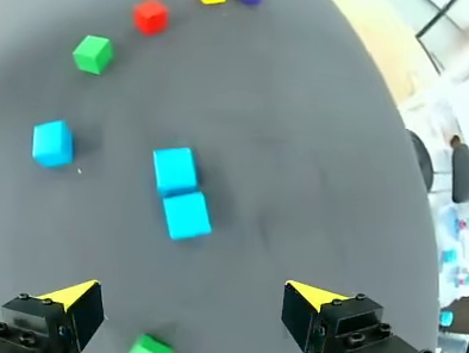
the blue cube at (187,217) → the small light-blue cube at (52,136) length - 13.6 cm.
the blue cube at (187,217) real width - 3.2 cm.
measured depth of the blue cube at (187,217) - 18.8 cm.
